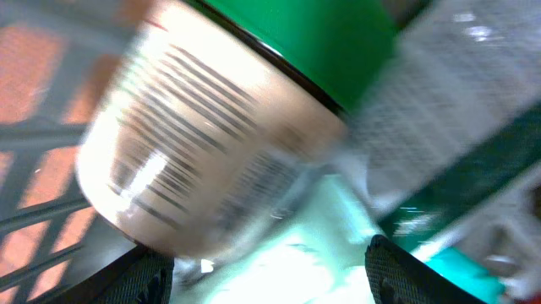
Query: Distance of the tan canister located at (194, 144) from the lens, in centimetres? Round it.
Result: 7 centimetres
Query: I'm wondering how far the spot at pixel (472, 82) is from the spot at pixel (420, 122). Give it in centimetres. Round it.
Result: 2 centimetres
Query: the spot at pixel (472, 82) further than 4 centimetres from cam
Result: Yes
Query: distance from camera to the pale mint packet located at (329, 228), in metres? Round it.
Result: 0.10 metres
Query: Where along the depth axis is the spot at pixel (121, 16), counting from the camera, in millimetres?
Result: 78 millimetres
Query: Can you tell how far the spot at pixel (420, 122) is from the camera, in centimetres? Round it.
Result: 11 centimetres
